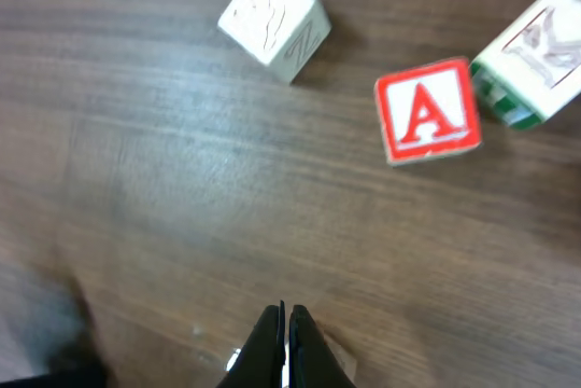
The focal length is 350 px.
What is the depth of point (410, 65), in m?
0.145
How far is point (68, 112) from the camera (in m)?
0.199
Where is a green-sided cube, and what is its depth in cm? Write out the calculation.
Location: (548, 54)
Edge pixels: (515, 20), (579, 93)
Apparent size = √((579 − 515)² + (93 − 20)²) = 97 px
Physical size ≈ 2.9 cm
Distance from the camera = focal length × physical size ÷ apparent size = 350 × 2.9 ÷ 97 = 10.5 cm
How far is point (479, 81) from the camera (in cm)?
12.4
